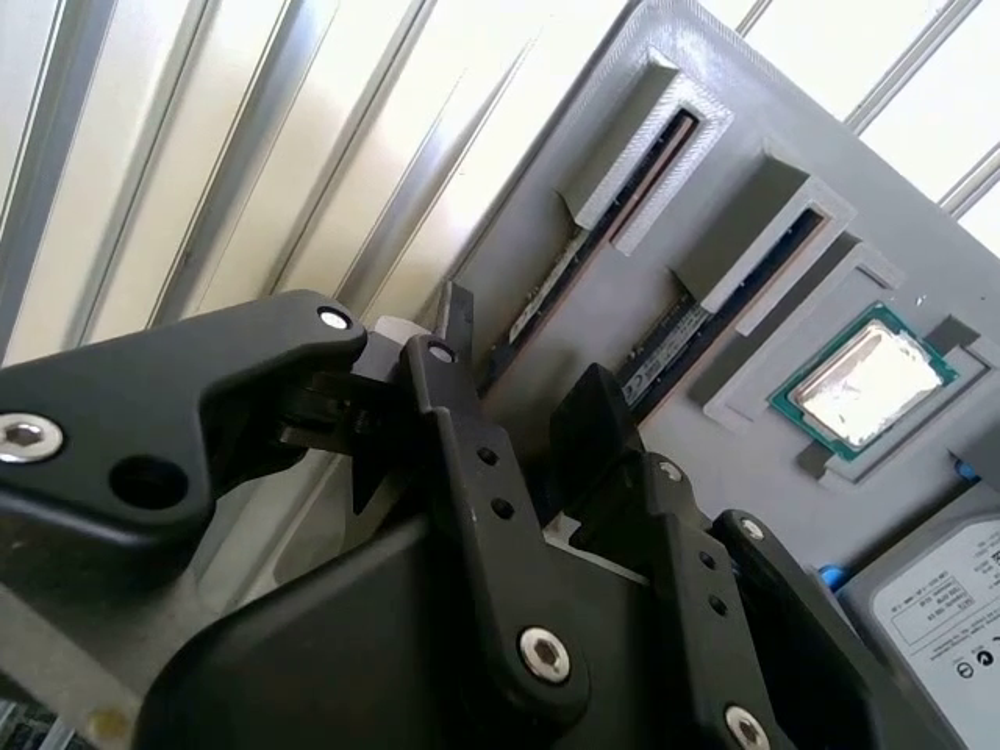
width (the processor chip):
3.6 cm.
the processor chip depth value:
16.2 cm.
